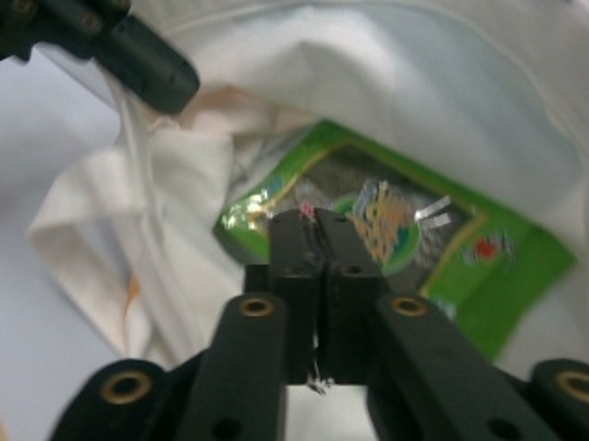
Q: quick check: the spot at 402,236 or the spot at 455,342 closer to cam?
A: the spot at 455,342
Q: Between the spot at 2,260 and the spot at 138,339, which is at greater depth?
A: the spot at 2,260
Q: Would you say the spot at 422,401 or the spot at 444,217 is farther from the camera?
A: the spot at 444,217
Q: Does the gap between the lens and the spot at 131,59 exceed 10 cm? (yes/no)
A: yes
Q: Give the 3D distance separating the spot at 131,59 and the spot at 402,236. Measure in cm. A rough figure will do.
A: 15 cm
